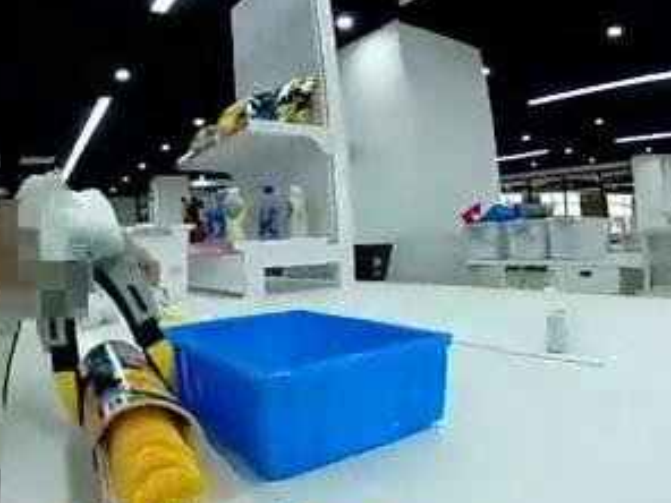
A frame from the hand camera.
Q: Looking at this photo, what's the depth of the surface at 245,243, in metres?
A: Somewhere near 1.353 metres.
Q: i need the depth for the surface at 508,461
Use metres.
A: It's 0.284 metres away.
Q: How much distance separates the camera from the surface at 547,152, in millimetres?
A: 5945 millimetres from the camera.
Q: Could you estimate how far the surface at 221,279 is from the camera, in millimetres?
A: Looks like 1464 millimetres.
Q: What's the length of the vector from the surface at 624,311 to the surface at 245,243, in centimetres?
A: I'd say 99.9 centimetres.
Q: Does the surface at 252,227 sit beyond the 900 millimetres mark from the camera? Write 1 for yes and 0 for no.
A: 1
